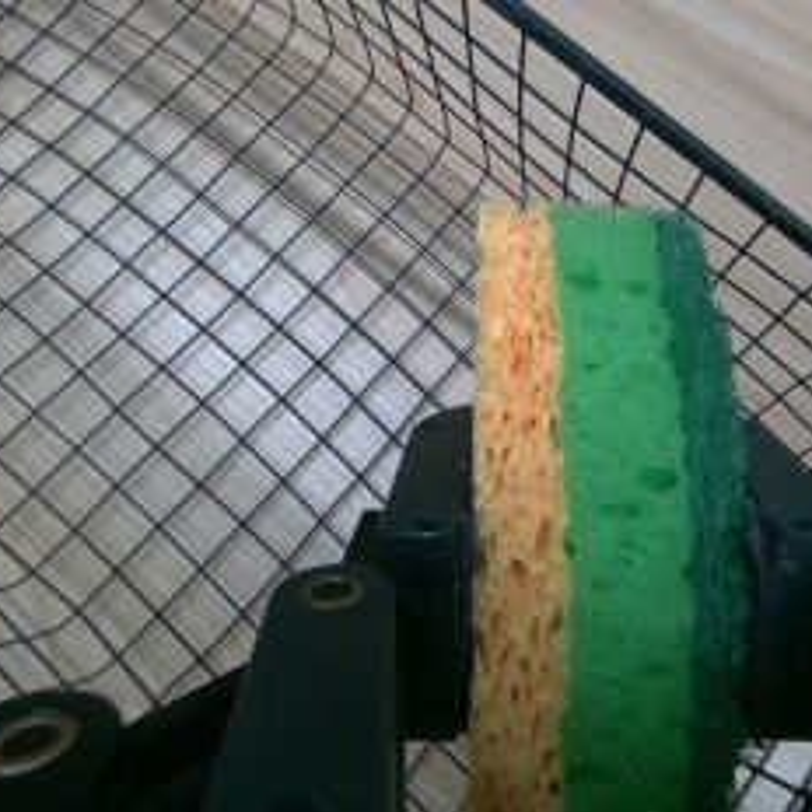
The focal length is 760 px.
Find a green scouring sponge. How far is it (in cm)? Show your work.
Pixel: (610, 607)
Edge pixels: (477, 521), (740, 521)
Apparent span = 740 - 477 = 263 px
Physical span ≈ 2.7 cm
Distance = focal length × physical span / apparent span = 760 × 2.7 / 263 = 7.8 cm
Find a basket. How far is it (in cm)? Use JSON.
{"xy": [127, 313], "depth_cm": 18.2}
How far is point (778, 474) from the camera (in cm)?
8.7
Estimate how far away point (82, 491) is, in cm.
17.0
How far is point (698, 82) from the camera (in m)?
0.21
